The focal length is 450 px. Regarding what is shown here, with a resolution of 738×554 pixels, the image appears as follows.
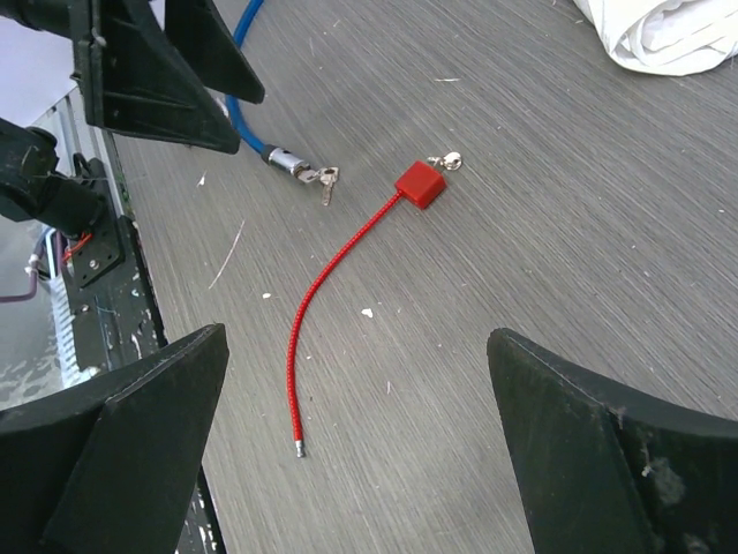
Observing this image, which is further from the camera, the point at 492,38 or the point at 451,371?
the point at 492,38

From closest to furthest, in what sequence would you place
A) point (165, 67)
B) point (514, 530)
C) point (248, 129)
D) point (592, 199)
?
point (165, 67) → point (514, 530) → point (592, 199) → point (248, 129)

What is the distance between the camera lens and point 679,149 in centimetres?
32.7

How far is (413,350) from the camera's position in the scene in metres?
0.350

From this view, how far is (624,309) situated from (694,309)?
40mm

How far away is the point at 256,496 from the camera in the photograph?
0.356 meters

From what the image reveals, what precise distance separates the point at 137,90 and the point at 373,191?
0.707 feet

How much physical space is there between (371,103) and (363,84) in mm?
31

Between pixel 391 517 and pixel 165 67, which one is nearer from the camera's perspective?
pixel 165 67

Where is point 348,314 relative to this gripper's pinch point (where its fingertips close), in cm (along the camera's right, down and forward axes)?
(-1.0, 0.9, 23.5)

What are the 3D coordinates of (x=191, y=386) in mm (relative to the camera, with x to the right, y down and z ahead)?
(-46, 28, 121)

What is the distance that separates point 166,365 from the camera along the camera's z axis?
0.350 feet

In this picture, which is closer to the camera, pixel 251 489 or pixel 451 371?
pixel 451 371

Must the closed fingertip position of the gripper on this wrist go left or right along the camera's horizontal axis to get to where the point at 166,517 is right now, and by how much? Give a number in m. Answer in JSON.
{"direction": "left", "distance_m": 0.044}

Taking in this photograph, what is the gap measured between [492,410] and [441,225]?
0.506ft

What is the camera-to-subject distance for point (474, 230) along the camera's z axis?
367 mm

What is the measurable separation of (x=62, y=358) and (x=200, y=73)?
1.191ft

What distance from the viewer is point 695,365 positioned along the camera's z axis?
276 mm

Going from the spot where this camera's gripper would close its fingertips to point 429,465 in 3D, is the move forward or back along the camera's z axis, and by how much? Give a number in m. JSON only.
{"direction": "forward", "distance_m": 0.165}

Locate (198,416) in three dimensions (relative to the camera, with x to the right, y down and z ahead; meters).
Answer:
(-0.046, 0.037, 0.126)

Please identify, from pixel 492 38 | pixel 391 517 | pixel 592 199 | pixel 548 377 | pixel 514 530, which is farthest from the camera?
pixel 492 38

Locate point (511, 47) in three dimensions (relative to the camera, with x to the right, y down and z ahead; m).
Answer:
(0.139, -0.220, 0.421)

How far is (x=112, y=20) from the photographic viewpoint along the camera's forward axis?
0.234 m

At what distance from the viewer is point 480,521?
29.0 centimetres

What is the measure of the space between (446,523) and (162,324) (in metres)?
0.340

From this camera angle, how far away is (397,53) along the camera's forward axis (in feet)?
1.565

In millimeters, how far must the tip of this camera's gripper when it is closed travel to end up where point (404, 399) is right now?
205
